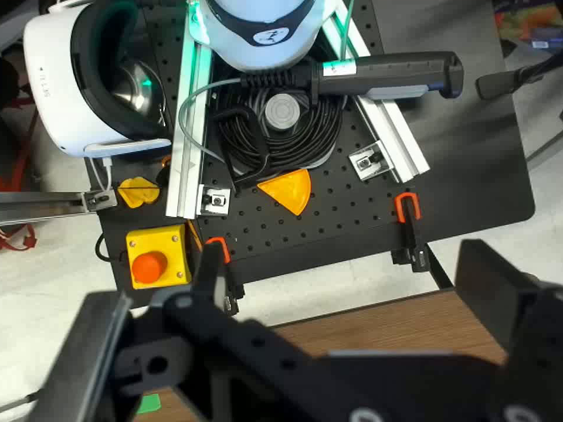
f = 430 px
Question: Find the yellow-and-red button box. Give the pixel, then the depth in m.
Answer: column 159, row 255, 0.548m

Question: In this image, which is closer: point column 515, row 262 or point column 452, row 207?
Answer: point column 452, row 207

